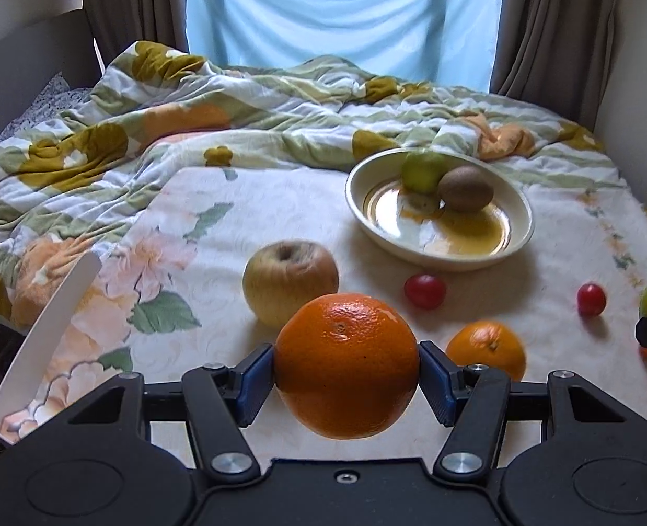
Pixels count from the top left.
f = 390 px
The distance between the camera and pixel (494, 363) comes out to 22.5 cm.
From pixel (316, 41) to pixel (505, 283) it is 141.8 cm.
Of pixel (505, 283) and pixel (330, 188), the one with the larger depth is pixel (330, 188).
Relative to the camera, pixel (486, 18) sits at a depth of 122.8 cm.
Pixel (494, 363) lies at a distance from pixel (499, 204) of about 23.6 cm.
